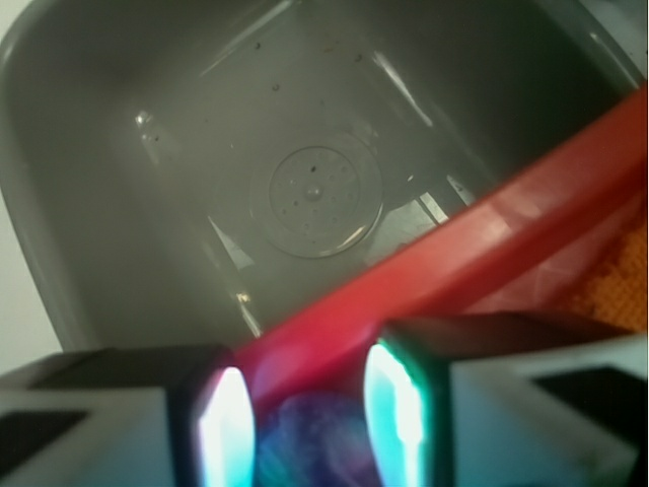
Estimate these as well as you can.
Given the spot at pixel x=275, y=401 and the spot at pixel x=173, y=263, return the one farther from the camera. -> the spot at pixel x=173, y=263
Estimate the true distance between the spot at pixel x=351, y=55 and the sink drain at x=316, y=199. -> about 7.1 cm
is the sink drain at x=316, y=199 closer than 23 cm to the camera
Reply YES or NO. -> YES
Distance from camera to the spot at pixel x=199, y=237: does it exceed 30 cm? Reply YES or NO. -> NO
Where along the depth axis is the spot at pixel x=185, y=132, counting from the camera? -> about 16.2 cm
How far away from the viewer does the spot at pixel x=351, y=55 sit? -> about 15.4 cm
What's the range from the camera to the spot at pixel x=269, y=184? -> about 15.4 cm
